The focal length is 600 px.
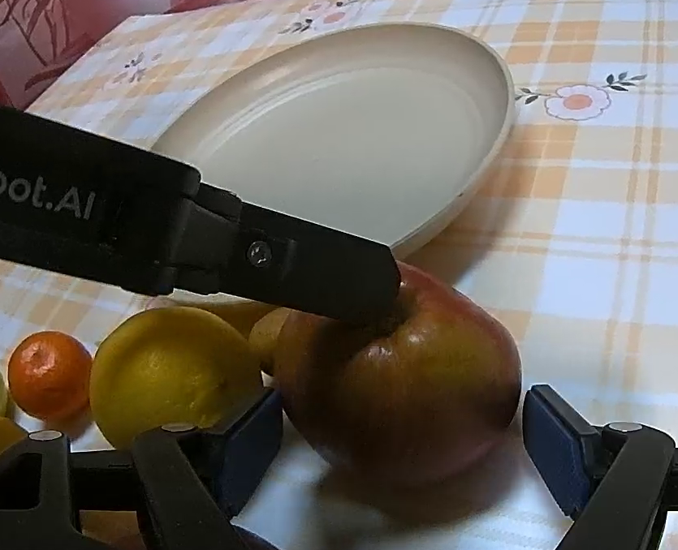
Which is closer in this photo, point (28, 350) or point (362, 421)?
point (362, 421)

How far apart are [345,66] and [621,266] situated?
0.203 metres

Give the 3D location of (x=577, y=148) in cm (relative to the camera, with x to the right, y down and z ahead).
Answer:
(10.1, -5.4, 23.9)

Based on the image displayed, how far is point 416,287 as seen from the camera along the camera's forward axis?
136mm

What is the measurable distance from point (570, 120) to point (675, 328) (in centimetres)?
12.0

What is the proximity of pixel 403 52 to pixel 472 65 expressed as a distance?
5.2 centimetres

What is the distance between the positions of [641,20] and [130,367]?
30.9cm

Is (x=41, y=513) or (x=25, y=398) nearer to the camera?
(x=41, y=513)

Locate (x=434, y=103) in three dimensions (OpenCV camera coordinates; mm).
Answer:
(46, -83, 284)

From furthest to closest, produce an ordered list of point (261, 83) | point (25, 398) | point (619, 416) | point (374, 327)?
point (261, 83) > point (25, 398) > point (619, 416) > point (374, 327)

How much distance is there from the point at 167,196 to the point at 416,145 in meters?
0.205

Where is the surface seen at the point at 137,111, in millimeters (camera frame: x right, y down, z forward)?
(-155, -122, 433)

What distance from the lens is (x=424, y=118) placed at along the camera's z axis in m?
0.281

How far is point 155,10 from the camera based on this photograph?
2.286 feet

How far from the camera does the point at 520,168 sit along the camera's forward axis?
244mm

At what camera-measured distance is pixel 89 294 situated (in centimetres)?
29.8

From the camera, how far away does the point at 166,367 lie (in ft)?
0.576

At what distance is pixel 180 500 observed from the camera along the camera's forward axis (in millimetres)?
75

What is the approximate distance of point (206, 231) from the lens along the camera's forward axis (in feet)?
0.295

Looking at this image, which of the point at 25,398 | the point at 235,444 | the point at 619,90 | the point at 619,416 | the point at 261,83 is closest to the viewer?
the point at 235,444

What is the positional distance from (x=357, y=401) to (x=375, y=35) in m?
0.252

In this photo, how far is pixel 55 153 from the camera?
0.229 feet

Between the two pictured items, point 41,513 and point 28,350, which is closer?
point 41,513
